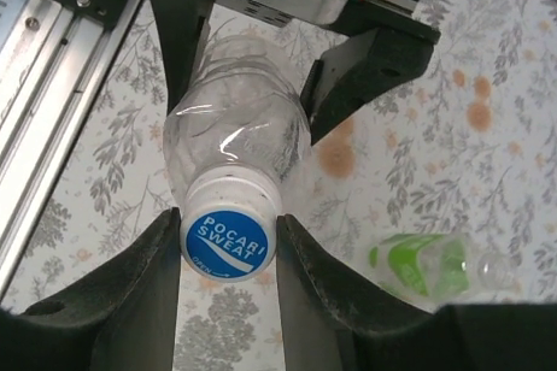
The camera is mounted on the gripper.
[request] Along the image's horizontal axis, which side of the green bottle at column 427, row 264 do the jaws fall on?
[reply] Left
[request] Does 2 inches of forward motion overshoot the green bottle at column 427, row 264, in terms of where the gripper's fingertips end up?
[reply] No
